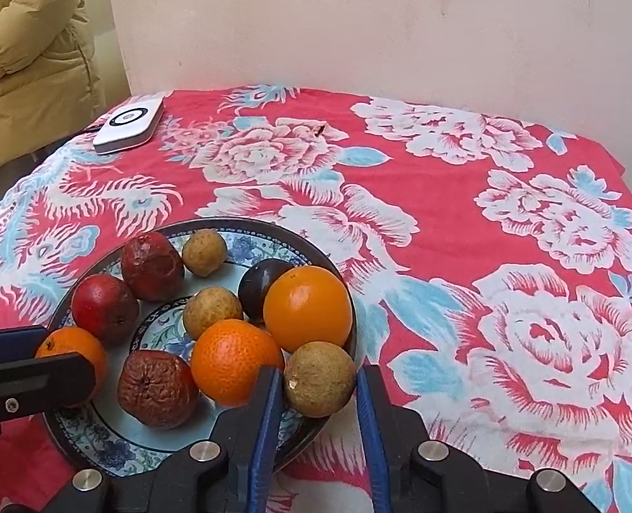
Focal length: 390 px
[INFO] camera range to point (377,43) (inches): 13.2
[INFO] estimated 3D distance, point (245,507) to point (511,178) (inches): 11.0
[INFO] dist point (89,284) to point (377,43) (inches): 12.8
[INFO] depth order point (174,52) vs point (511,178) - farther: point (174,52)
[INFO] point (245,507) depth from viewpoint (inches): 2.5
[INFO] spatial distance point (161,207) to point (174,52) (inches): 9.9
